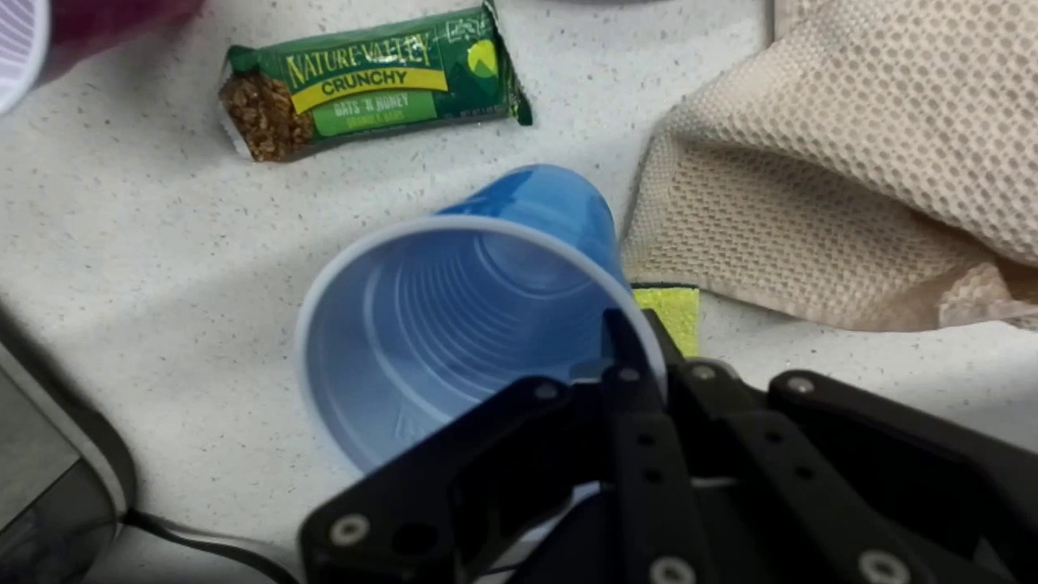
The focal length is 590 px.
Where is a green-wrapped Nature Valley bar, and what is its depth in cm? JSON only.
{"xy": [322, 90], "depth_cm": 24.9}
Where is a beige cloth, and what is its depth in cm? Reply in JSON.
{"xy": [838, 199], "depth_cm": 27.3}
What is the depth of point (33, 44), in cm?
14.5
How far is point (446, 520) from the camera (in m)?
0.09
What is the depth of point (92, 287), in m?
0.32
